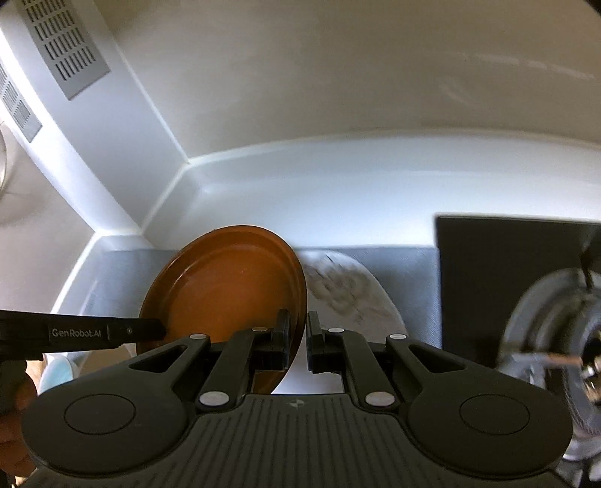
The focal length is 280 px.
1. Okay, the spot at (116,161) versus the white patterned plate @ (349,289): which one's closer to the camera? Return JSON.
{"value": "white patterned plate @ (349,289)"}
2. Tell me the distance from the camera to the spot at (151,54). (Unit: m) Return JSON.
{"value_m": 0.253}
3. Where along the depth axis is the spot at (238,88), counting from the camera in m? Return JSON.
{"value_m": 0.282}
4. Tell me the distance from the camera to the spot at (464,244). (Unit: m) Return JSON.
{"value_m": 0.217}
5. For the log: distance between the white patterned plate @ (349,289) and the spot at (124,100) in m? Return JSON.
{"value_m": 0.357}
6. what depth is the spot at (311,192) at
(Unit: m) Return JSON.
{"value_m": 0.331}
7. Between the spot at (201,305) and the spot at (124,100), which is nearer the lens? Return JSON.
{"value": "spot at (201,305)"}
